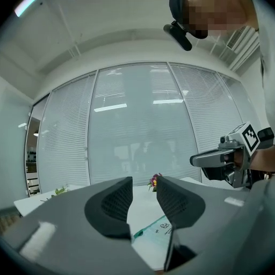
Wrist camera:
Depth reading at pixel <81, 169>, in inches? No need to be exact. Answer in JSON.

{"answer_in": 28}

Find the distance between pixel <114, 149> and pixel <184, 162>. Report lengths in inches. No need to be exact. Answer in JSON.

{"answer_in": 26}

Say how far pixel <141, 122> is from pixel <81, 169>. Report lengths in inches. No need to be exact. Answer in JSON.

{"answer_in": 30}

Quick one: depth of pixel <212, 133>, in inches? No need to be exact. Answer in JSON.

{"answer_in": 26}

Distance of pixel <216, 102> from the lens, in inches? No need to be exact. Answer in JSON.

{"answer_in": 29}

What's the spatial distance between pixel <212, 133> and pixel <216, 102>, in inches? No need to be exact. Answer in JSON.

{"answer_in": 20}

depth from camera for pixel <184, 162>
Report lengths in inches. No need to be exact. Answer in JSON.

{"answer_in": 25}

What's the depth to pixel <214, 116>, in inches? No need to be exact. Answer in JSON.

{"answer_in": 28}

